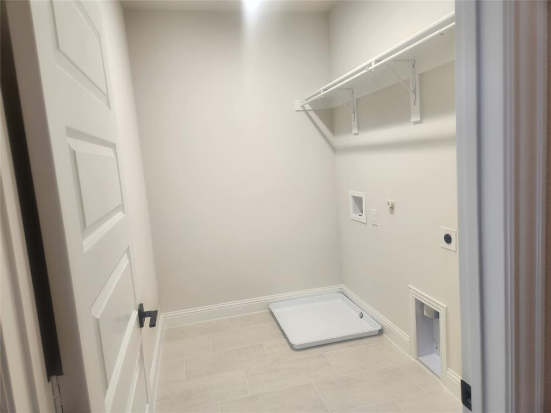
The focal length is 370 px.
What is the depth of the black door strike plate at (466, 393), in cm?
81.0
